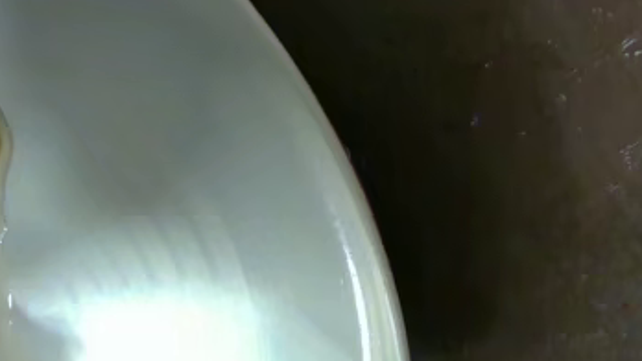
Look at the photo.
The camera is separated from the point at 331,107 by 0.10m.
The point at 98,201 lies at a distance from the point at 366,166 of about 0.06m.
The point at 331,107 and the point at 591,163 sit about 0.04m from each other.
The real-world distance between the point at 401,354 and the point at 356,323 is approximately 0.01m.
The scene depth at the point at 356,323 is 0.10m.
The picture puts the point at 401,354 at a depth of 0.10m.
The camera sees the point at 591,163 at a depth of 0.09m.
